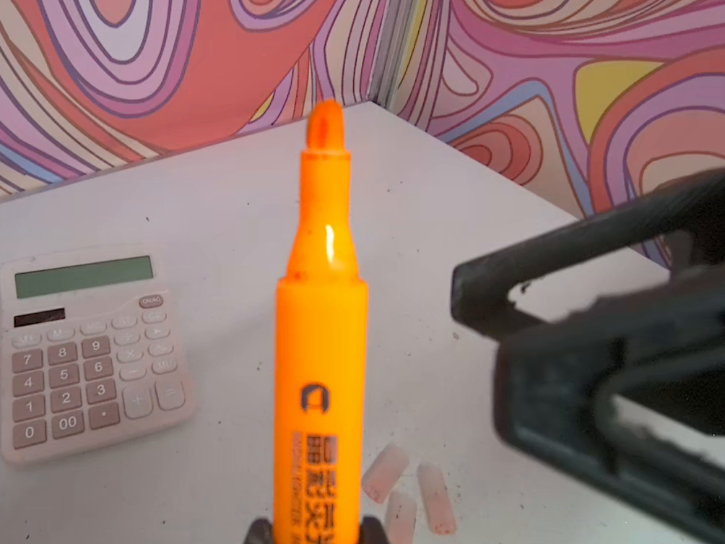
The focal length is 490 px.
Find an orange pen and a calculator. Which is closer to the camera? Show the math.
Orange pen: at (322, 292), depth ≈ 7.3 cm
Calculator: at (96, 380), depth ≈ 33.2 cm
Depths: 7.3 < 33.2
Closer to the camera: orange pen
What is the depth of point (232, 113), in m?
0.672
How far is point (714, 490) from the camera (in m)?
0.067
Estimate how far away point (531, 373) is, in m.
0.072
